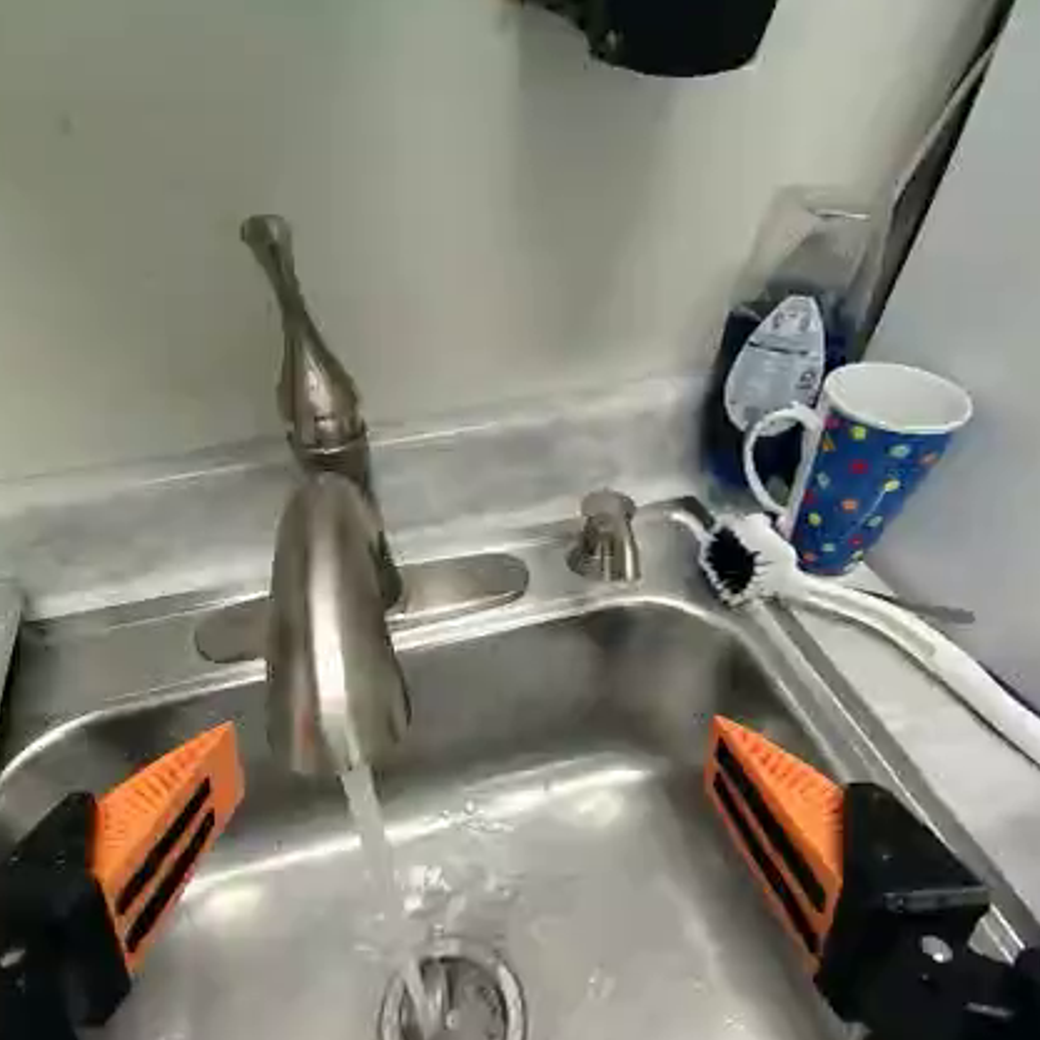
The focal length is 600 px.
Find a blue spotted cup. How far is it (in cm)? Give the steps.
Location: (879, 430)
Edges: (792, 407), (906, 496)
Size in the image = sqrt((906 - 792)^2 + (496 - 407)^2) = 145 px
Real size ≈ 9.8 cm
Depth = focal length * real size / size in the image = 600 * 9.8 / 145 = 40.6 cm
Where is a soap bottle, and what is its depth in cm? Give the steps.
Location: (789, 330)
Edges: (727, 322), (843, 361)
Size in the image = sqrt((843 - 727)^2 + (361 - 322)^2) = 122 px
Real size ≈ 8.5 cm
Depth = focal length * real size / size in the image = 600 * 8.5 / 122 = 41.8 cm
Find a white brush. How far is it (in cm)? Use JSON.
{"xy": [746, 559], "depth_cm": 43.3}
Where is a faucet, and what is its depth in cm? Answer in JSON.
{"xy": [335, 684], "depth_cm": 20.2}
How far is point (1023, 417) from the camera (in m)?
0.36
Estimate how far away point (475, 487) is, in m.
0.52
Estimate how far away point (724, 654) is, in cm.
45.6
